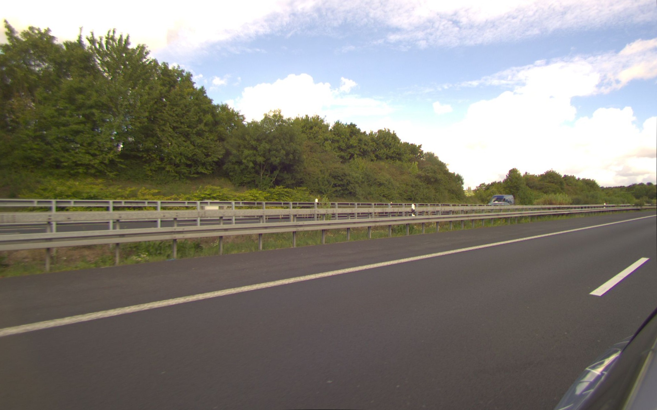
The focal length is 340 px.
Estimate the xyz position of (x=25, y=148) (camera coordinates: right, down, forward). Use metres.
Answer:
(-21.92, -3.74, 24.93)

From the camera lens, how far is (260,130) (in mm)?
32868

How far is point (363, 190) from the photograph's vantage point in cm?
4457

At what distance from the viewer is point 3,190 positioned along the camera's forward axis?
2315 centimetres

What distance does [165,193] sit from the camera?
2909 cm

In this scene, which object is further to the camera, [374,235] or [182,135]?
[182,135]

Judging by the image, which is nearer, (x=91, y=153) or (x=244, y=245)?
(x=244, y=245)

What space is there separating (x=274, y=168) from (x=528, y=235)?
97.8 feet

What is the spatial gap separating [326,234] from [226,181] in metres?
24.9

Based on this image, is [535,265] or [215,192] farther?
[215,192]

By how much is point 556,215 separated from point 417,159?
105ft

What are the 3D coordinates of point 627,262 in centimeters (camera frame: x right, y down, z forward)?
(737, 144, 825)

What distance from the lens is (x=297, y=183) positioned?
132 feet

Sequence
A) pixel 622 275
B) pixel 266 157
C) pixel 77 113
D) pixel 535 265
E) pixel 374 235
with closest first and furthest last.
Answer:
pixel 622 275 → pixel 535 265 → pixel 374 235 → pixel 77 113 → pixel 266 157

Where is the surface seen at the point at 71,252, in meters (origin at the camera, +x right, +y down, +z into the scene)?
(-7.04, 1.38, 9.45)

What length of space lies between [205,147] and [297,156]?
9.08 meters

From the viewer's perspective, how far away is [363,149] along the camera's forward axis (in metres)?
52.0

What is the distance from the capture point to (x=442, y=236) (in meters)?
14.0

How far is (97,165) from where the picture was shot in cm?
2754

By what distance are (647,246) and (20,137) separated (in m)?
36.8

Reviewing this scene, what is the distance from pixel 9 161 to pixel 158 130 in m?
10.2

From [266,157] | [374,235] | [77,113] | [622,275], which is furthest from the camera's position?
[266,157]

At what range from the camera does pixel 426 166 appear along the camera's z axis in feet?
177
